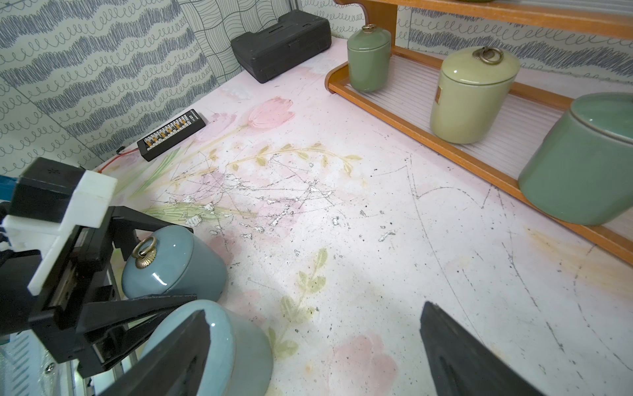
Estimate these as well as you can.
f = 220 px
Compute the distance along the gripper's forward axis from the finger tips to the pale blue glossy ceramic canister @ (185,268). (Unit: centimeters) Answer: 9.9 cm
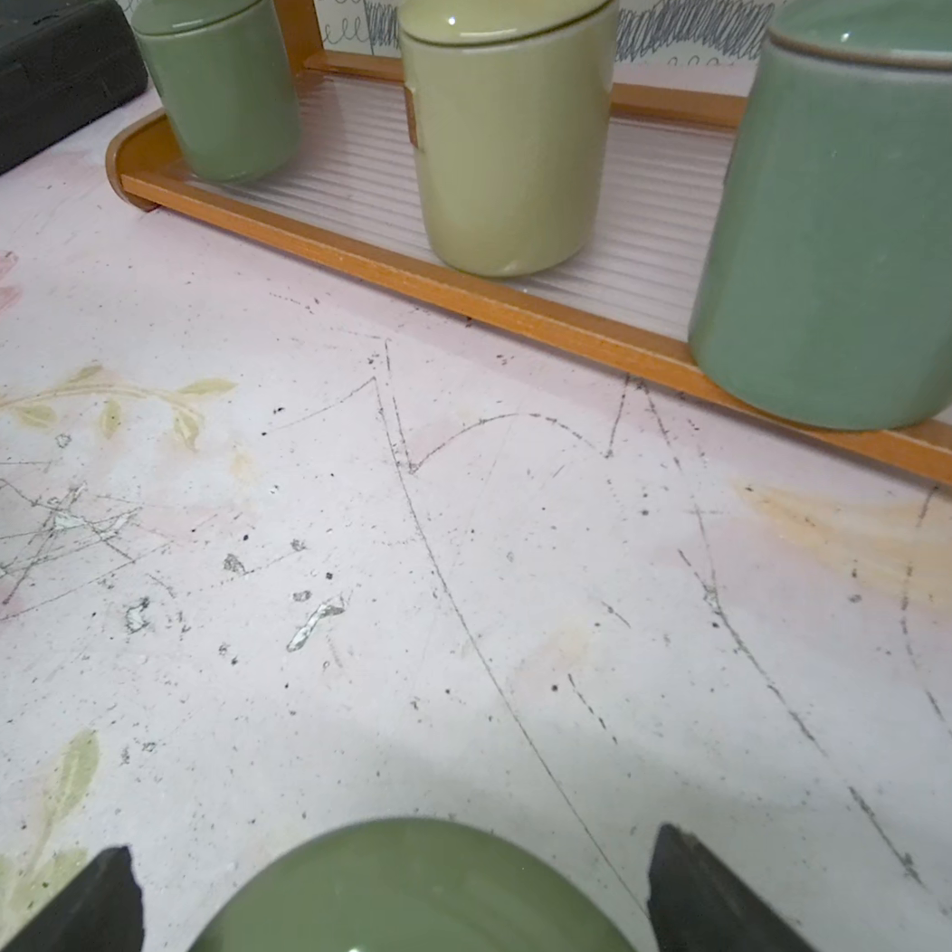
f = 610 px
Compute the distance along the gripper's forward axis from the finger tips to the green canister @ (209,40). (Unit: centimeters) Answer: 31.0 cm
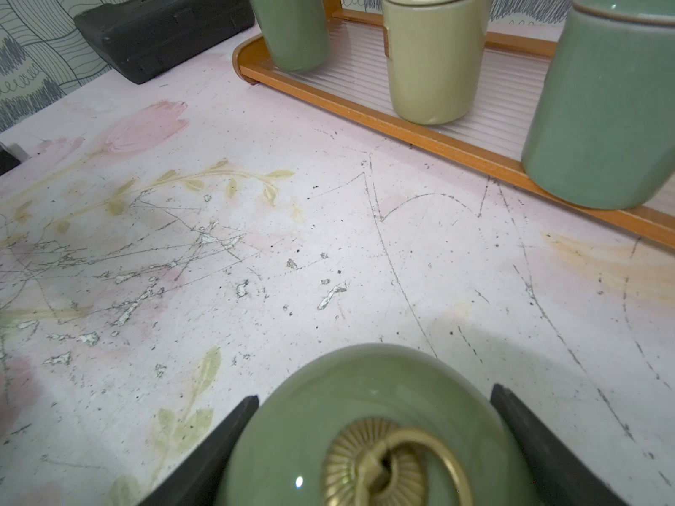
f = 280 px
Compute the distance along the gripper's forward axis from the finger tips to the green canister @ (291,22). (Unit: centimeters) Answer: 30.2 cm
